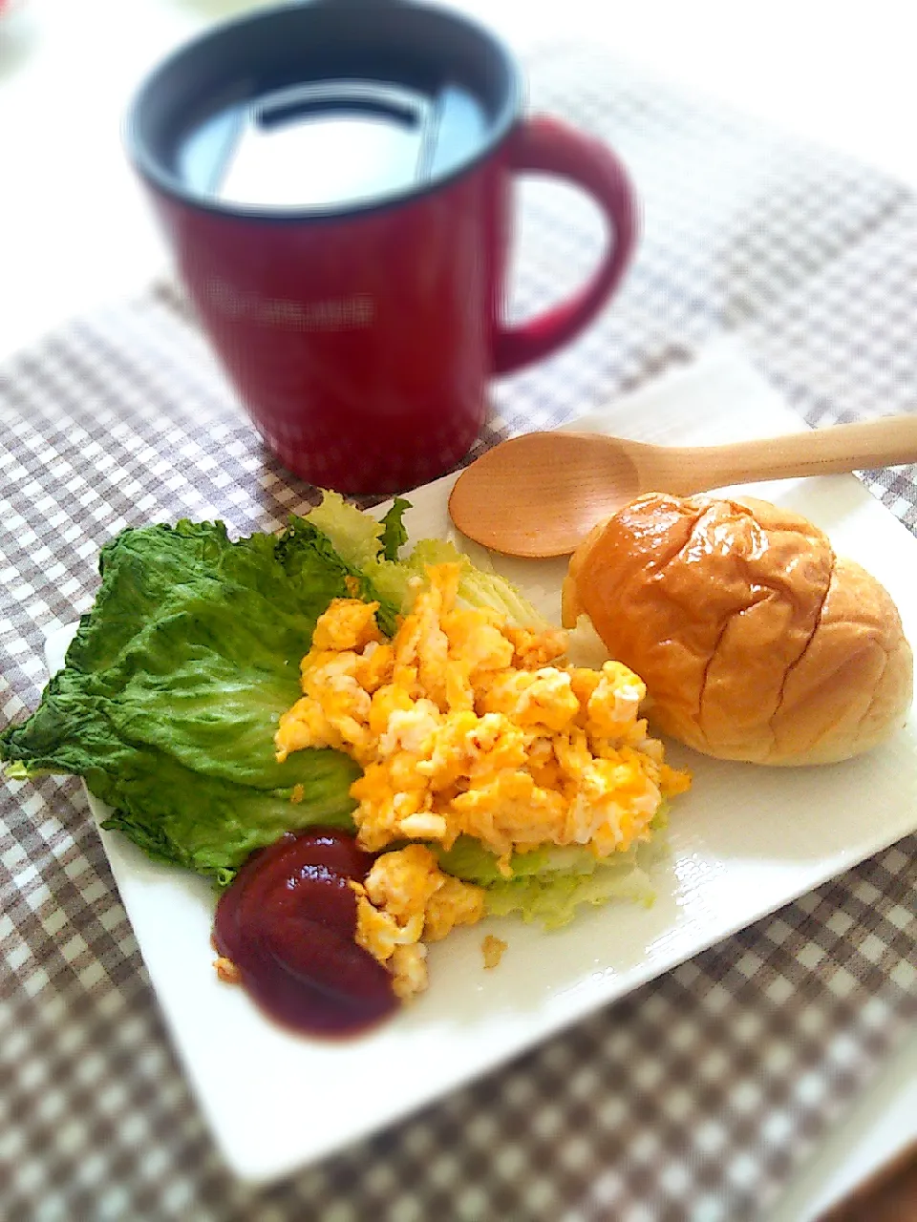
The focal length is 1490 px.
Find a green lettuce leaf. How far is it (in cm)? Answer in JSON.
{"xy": [411, 571], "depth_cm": 41.0}
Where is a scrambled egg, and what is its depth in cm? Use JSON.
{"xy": [470, 751], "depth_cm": 36.7}
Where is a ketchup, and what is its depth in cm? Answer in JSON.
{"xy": [304, 935], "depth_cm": 35.9}
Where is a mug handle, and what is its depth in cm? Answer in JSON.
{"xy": [609, 197], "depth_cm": 37.1}
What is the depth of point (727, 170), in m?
0.554
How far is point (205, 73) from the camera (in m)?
0.361
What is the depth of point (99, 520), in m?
0.472
